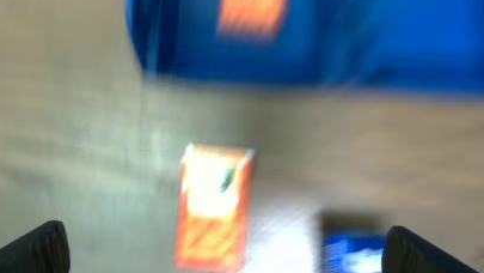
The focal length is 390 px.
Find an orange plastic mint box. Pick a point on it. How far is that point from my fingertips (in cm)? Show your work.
Where the fingertips would meet: pixel (218, 250), depth ≈ 9.6 cm
Orange plastic mint box: pixel (216, 167), depth ≈ 22.8 cm
Forward = object depth − fingertip depth = 22.8 − 9.6 = 13.2 cm
Right of the fingertips ≈ -0.1 cm
Down from the fingertips ≈ 0.0 cm
Total distance = √(forward² + right² + down²) = √(13.2² + (-0.1)² + 0.0²) = 13.2 cm
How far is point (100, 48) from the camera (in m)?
0.247
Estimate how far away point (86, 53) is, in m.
0.247
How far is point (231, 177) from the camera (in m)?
0.225
